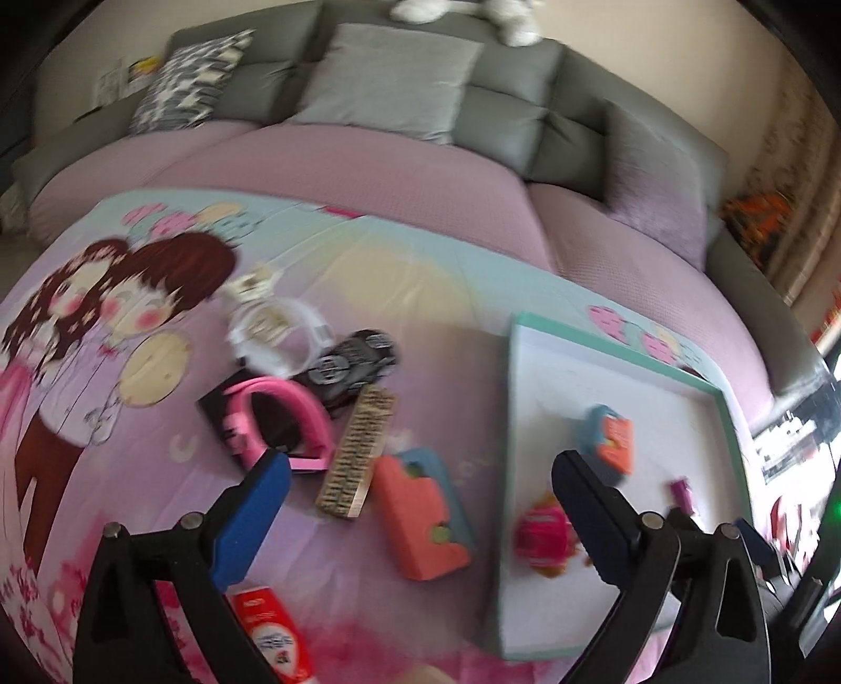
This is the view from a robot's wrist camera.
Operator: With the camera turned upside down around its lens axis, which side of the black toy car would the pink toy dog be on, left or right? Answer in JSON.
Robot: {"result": "left"}
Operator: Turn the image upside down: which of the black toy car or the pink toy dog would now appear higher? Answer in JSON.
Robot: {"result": "the pink toy dog"}
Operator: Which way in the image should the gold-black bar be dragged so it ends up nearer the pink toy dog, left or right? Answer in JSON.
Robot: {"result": "right"}
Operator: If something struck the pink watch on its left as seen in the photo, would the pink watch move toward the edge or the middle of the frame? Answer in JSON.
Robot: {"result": "the middle"}
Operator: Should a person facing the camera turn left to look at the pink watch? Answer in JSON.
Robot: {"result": "no"}
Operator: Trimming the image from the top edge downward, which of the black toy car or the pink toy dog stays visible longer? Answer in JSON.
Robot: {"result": "the pink toy dog"}
